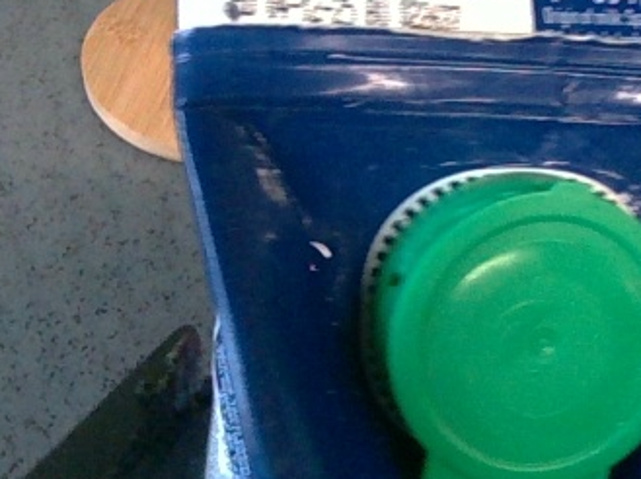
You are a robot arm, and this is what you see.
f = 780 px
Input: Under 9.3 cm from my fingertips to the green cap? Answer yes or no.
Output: yes
